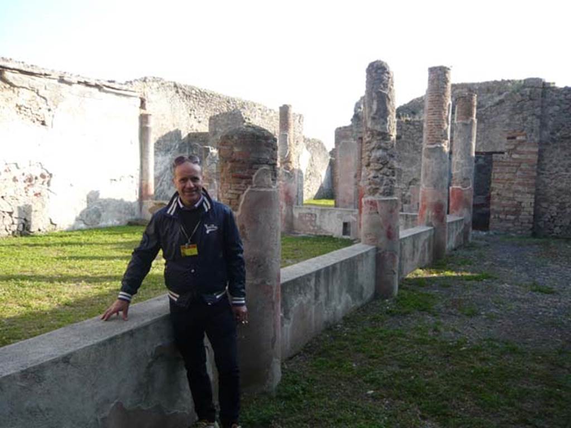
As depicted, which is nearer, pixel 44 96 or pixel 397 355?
pixel 397 355

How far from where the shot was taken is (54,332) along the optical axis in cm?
260

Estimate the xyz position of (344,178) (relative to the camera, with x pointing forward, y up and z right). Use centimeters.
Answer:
(1741, 128, 213)

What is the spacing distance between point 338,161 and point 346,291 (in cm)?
1280

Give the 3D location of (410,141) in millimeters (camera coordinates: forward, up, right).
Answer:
(15867, 2405, 4120)

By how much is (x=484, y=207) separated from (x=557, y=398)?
14302mm

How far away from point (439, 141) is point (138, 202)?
31.3 ft

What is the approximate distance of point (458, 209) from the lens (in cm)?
1173

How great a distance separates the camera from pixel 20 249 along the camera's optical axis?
9.20 meters

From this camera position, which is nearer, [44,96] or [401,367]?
[401,367]

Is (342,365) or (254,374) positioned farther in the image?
(342,365)

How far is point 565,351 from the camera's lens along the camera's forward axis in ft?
15.2

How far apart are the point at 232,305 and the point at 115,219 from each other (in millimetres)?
12036

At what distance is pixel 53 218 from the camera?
39.8 ft

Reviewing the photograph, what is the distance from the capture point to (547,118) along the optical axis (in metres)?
13.7

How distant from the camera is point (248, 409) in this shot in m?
3.28

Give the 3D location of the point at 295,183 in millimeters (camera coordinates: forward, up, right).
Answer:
(13445, 867, 273)

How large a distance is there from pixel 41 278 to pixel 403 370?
5.16 m

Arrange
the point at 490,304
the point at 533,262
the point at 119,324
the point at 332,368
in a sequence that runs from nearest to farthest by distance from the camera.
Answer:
the point at 119,324
the point at 332,368
the point at 490,304
the point at 533,262

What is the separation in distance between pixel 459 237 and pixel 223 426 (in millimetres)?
9474

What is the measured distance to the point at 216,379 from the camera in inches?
132

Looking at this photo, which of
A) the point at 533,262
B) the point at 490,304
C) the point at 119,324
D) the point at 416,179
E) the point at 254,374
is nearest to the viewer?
the point at 119,324

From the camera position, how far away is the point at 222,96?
2052 cm
